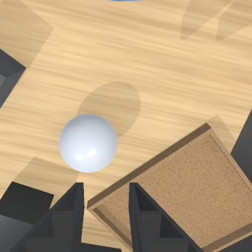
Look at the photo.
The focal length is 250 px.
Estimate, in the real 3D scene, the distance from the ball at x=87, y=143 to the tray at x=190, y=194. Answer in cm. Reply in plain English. I'd say 11.6 centimeters.
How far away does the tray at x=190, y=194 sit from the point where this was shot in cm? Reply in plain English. The depth is 22.4 centimeters.
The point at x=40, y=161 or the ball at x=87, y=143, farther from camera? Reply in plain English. That's the point at x=40, y=161.
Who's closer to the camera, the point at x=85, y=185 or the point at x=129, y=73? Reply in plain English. Going with the point at x=129, y=73.
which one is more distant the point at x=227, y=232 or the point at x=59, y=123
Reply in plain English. Farther: the point at x=227, y=232
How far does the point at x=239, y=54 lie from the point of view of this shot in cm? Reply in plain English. That's 18.2 centimeters.
